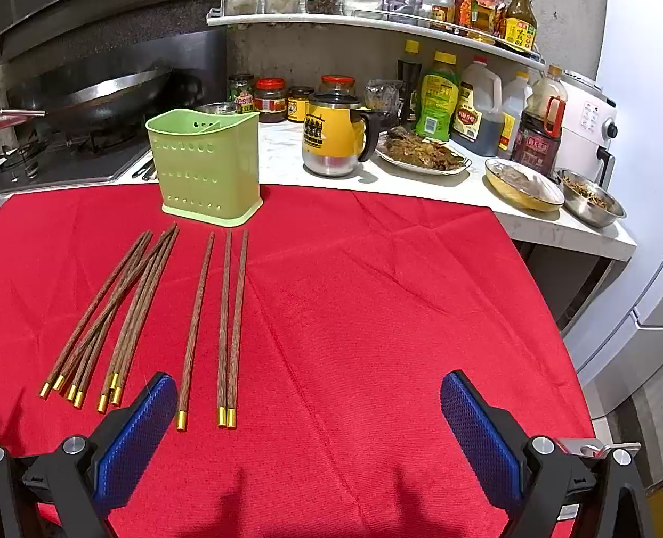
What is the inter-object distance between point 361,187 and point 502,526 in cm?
49.6

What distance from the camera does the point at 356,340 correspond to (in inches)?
11.57

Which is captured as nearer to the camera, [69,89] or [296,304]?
[296,304]

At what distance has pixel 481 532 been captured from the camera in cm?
16.3

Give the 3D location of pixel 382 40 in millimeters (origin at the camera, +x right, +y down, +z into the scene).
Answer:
(141, -586, 684)

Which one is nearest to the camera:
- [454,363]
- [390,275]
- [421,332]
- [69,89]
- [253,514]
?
[253,514]

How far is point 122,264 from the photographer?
334 millimetres

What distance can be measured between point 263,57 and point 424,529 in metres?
0.956

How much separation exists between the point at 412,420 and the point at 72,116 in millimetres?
779

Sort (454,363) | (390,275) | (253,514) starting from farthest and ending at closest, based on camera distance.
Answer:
(390,275) → (454,363) → (253,514)

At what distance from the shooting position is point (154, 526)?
148 millimetres

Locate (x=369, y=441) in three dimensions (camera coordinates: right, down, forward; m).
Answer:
(0.031, 0.130, 0.222)

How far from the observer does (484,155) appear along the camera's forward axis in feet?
2.478

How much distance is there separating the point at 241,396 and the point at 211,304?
0.351 ft

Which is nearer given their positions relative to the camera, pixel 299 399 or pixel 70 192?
pixel 299 399

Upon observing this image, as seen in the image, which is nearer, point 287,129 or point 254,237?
point 254,237

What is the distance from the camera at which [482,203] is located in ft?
1.776

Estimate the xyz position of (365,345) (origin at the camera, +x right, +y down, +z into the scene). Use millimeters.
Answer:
(32, 69, 290)

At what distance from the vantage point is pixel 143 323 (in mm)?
279

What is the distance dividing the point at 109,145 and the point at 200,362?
665 mm

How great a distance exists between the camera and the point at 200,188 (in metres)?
0.385

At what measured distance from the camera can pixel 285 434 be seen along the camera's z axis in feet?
0.724

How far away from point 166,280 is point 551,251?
973 millimetres
